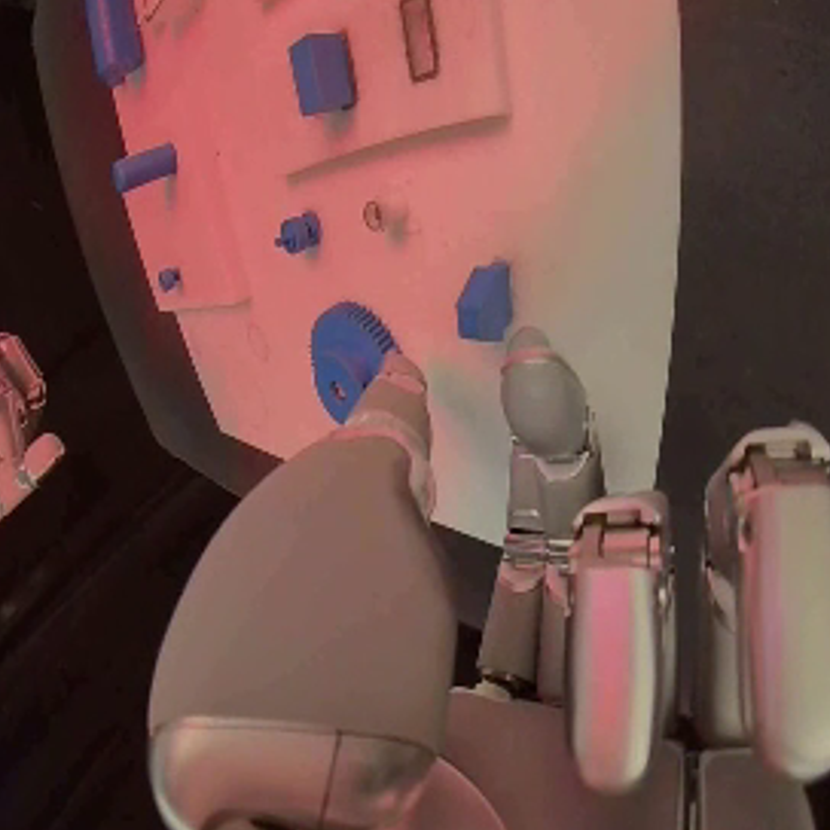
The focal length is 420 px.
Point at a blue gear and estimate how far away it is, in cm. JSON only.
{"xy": [349, 340], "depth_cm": 18.9}
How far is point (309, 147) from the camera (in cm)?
15.3
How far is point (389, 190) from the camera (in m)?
0.155
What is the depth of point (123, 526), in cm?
78.0
